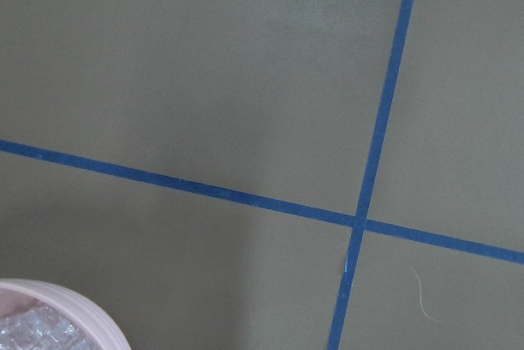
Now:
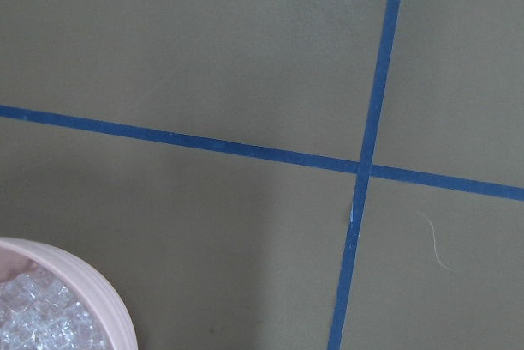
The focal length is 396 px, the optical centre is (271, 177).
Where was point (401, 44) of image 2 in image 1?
[397, 110]
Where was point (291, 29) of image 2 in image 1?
[298, 90]
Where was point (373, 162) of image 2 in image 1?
[368, 217]
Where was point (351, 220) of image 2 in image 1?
[345, 270]
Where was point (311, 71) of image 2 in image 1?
[314, 130]
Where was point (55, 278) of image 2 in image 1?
[62, 316]
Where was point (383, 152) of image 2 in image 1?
[377, 208]
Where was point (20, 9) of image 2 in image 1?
[40, 53]
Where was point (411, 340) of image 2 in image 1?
out of view
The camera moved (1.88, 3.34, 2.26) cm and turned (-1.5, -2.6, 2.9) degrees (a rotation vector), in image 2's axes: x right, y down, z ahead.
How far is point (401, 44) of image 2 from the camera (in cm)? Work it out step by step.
Same point in image 1: (397, 110)
Lens distortion: small
With the camera's turn undone = (397, 110) rotated by (1.5, 2.6, -2.9) degrees = (414, 91)
Shift in y = 91 - 44 = 47 px
Pixels from centre = 91 - 177 = -86 px
Depth = (focal length * move down - pixels from centre * move ahead) / shift = (396 * 3.34 - (-86) * 2.26) / 47 = (1322.64 - (-194.36)) / 47 = 1517 / 47 = 32.3 cm
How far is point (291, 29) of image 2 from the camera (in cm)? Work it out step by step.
Same point in image 1: (298, 90)
Lens distortion: small
With the camera's turn undone = (298, 90) rotated by (1.5, 2.6, -2.9) degrees = (312, 77)
Shift in y = 77 - 29 = 48 px
Pixels from centre = 77 - 177 = -100 px
Depth = (focal length * move down - pixels from centre * move ahead) / shift = (396 * 3.34 - (-100) * 2.26) / 48 = (1322.64 - (-226)) / 48 = 1548.64 / 48 = 32.3 cm
